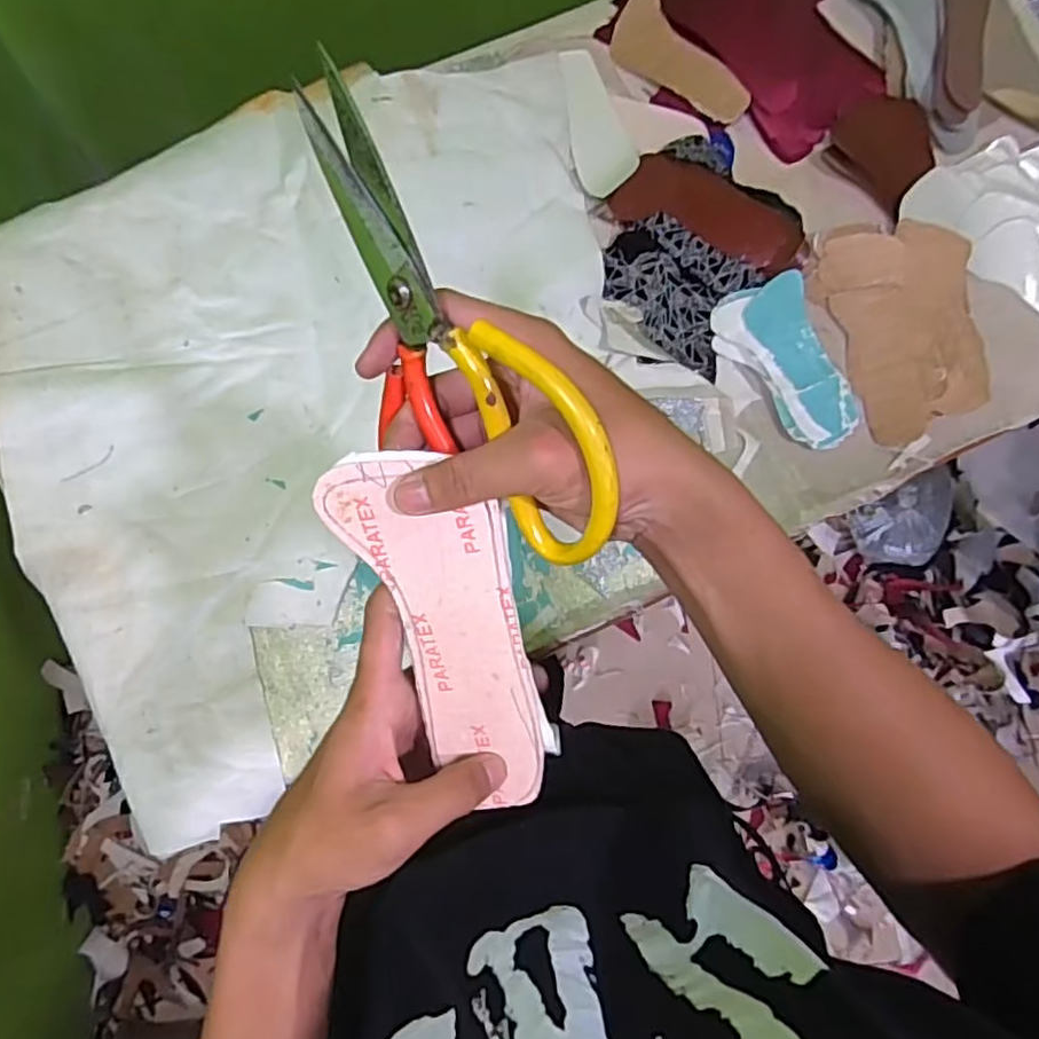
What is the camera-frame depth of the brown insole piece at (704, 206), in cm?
73.0
